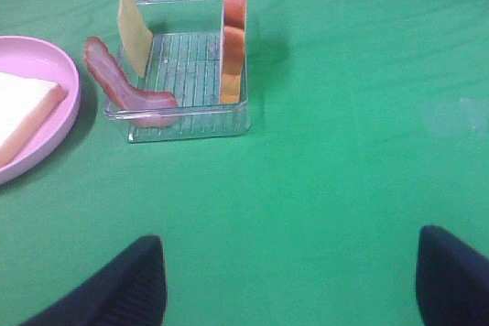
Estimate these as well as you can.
To close the sideways distance to the bacon strip at (x=103, y=64), should the arm shift left or right as seen by the wrist camera?
left
Holding the bacon strip at (x=103, y=64) still, which way must the gripper be shifted, right or left as the camera sees it, to end up at the bacon strip at (x=103, y=64)?
left
